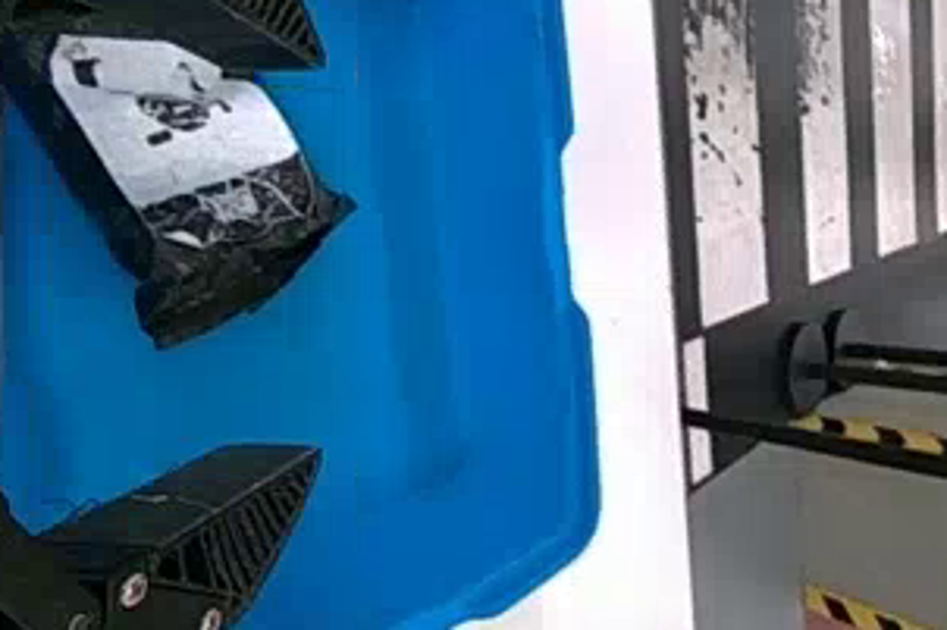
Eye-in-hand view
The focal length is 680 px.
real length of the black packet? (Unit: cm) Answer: 10.1 cm.
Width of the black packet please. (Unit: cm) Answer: 6.9 cm.
